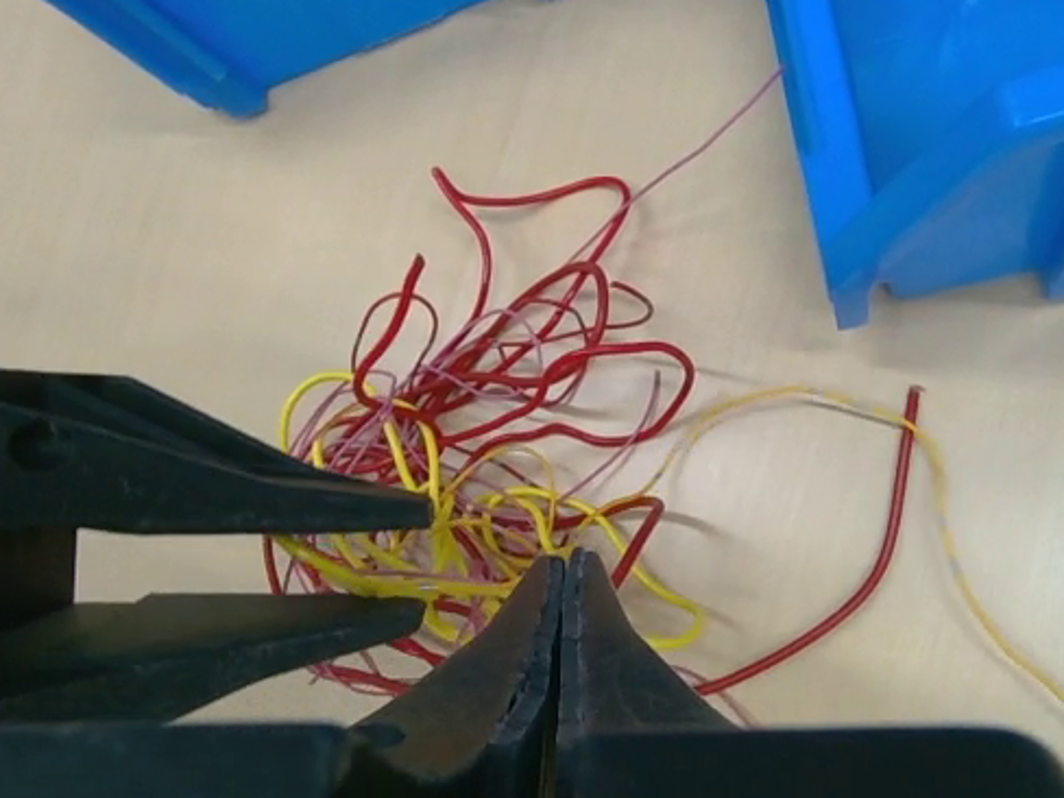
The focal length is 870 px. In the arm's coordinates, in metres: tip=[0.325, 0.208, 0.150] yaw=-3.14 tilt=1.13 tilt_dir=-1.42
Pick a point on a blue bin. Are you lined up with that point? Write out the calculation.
Blue bin: at (1047, 105)
Going straight down, the gripper lands at: (711, 611)
Offset right in the picture: about 0.086 m
Offset up in the picture: about 0.079 m
Picture right, in the arm's axes = (cos(yaw), sin(yaw)) = (cos(-3.14), sin(-3.14)) = (-1.000, -0.002)
Picture up, in the arm's axes = (-sin(yaw), cos(yaw)) = (0.002, -1.000)
Move = offset right * picture right + offset up * picture up = 0.086 * (-1.000, -0.002) + 0.079 * (0.002, -1.000) = (-0.086, -0.079) m
Target = tip + move = (0.325, 0.208) + (-0.086, -0.079) = (0.239, 0.129) m
Length of the move = sqrt((-0.086)^2 + (-0.079)^2) = 0.117 m
Lined up (within 0.02 m)? 0.117 >= 0.02, so no
